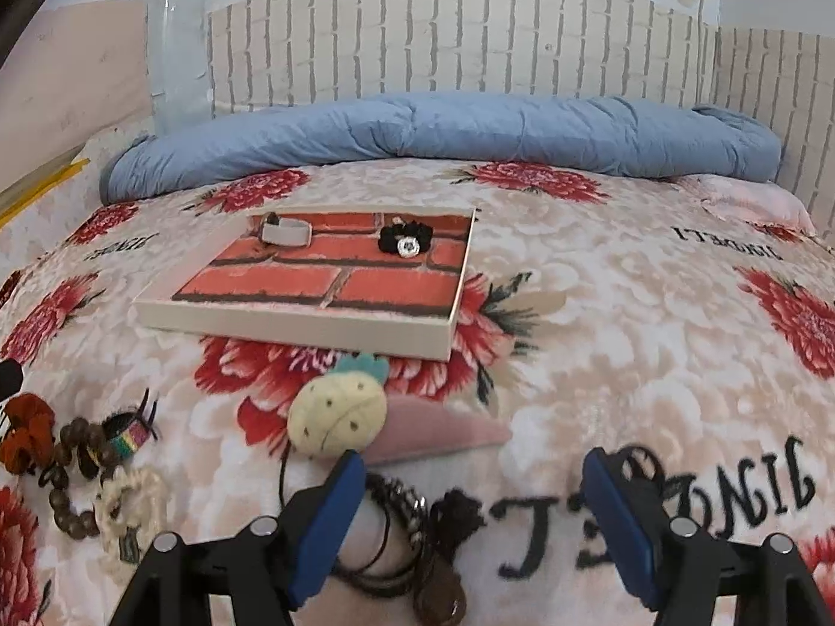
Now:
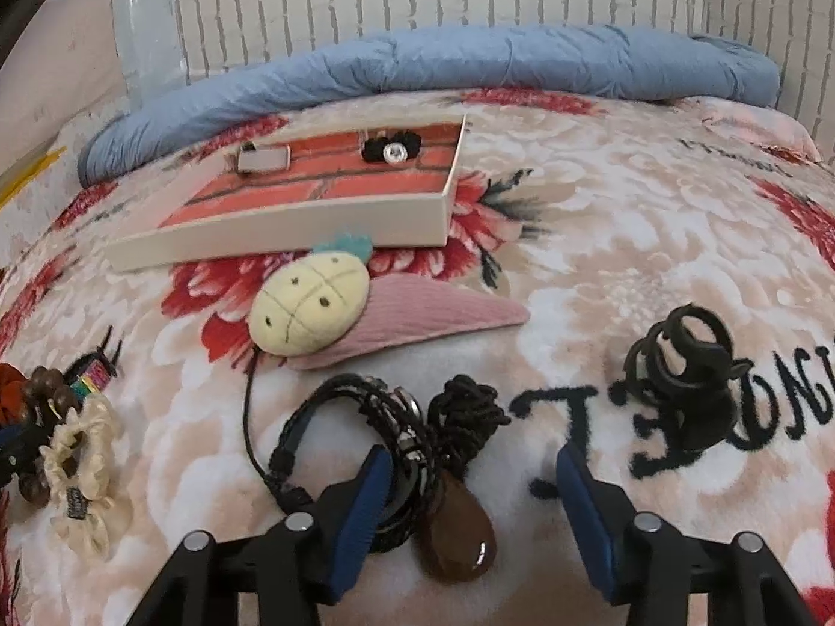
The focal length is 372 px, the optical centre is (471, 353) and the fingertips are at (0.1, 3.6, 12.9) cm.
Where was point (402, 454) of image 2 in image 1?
[410, 534]
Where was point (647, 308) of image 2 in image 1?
[611, 427]
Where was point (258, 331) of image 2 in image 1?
[297, 436]
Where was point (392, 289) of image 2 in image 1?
[404, 412]
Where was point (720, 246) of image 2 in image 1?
[690, 359]
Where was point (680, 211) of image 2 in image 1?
[659, 324]
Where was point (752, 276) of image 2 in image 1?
[715, 388]
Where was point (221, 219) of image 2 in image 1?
[250, 309]
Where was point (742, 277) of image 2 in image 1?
[704, 391]
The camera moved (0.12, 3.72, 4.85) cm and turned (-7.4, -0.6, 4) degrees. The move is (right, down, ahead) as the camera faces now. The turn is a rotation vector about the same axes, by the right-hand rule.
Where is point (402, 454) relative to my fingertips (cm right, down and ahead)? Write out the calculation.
Same point in image 1: (410, 534)
Lens distortion: too large to triangulate
Depth ≈ 12.1 cm
Right of the camera = (x - centre x) · depth / focal length = (402 - 471) · 12.1 / 372 = -2.2 cm
Down from the camera = (y - centre y) · depth / focal length = (454 - 353) · 12.1 / 372 = 3.3 cm
Offset = (right, down, depth) - fingertips = (-2.2, 3.3, 12.1) - (0.1, 3.6, 12.9) = (-2.3, -0.3, -0.8) cm
If I closed now, would that point be between the fingertips? maybe
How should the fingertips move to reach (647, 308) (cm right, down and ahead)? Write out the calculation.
Same point in image 1: (611, 427)
Lens distortion: too large to triangulate
Depth ≈ 18.7 cm
Right of the camera ≈ 9.7 cm
Down from the camera ≈ -2.5 cm
Offset = (right, down, depth) - fingertips = (9.7, -2.5, 18.7) - (0.1, 3.6, 12.9) = (9.6, -6.1, 5.8) cm
If I closed now, would that point be between the fingertips? no
